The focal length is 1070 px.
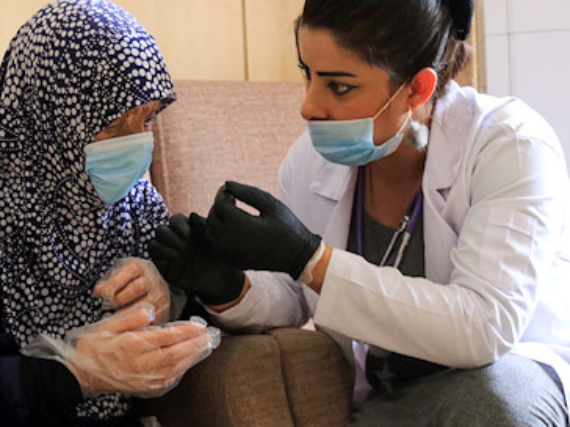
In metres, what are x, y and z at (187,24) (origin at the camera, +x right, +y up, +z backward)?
(-0.24, 0.47, -2.63)

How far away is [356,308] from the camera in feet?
4.95

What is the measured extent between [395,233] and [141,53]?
0.49m

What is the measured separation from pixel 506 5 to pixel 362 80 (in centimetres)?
112

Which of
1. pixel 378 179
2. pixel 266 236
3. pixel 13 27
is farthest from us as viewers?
pixel 13 27

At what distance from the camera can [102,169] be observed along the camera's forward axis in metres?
1.51

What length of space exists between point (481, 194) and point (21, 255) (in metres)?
0.68

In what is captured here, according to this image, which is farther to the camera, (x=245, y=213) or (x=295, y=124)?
(x=295, y=124)

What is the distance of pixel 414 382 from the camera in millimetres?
1594

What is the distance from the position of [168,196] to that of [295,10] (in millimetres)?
822

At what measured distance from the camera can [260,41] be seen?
2.76m

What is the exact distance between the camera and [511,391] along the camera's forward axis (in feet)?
4.68

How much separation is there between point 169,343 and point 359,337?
10.5 inches

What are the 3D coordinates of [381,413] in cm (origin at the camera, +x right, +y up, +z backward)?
(14, -29, -156)

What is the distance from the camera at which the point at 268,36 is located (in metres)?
2.77

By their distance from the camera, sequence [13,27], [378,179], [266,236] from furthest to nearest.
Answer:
[13,27], [378,179], [266,236]

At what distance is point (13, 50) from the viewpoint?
156 centimetres

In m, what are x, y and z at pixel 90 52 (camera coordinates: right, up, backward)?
(-0.28, 0.23, -1.50)

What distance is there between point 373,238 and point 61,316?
20.0 inches

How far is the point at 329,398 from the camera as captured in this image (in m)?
1.63

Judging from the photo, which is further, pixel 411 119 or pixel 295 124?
pixel 295 124

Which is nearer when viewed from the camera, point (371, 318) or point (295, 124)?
point (371, 318)

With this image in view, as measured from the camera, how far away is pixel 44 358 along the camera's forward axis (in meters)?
1.44
